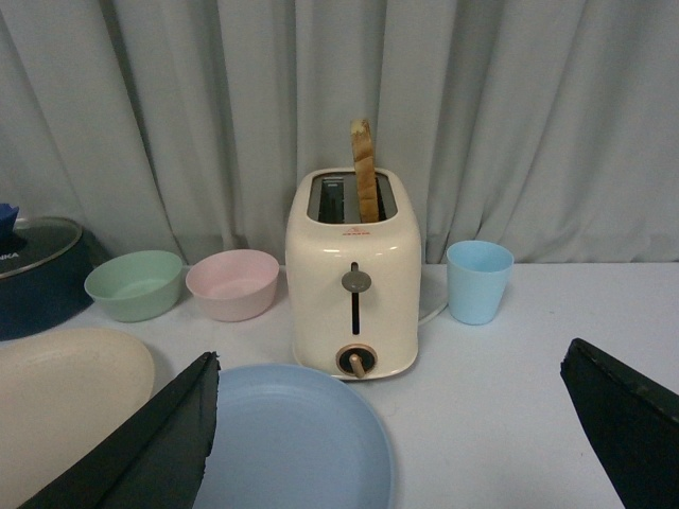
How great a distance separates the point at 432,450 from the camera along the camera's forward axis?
36.6 cm

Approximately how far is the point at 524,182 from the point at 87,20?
1.727 feet

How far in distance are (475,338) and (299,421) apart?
226mm

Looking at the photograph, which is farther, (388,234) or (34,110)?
(34,110)

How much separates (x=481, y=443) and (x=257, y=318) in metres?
0.287

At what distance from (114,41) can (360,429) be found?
0.478m

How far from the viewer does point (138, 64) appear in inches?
18.32

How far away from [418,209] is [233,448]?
350 mm

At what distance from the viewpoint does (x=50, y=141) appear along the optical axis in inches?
20.15

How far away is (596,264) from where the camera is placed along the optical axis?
2.036 feet

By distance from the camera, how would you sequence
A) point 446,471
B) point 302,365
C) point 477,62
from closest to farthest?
point 446,471 < point 302,365 < point 477,62

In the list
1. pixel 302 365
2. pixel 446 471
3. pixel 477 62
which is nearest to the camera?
pixel 446 471

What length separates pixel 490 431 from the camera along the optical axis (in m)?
0.381

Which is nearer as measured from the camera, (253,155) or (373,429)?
(373,429)

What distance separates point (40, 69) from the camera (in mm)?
451

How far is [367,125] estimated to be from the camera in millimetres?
413

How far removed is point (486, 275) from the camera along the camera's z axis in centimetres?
45.6

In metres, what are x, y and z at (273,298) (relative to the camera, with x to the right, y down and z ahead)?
(-0.085, 0.049, 0.537)

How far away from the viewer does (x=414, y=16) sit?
416 mm

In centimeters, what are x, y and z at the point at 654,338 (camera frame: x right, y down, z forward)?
(36.4, 9.2, 48.5)

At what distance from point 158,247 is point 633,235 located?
2.214 feet

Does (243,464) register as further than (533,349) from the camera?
No

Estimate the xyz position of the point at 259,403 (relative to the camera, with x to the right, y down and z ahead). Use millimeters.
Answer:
(-77, 138, 405)
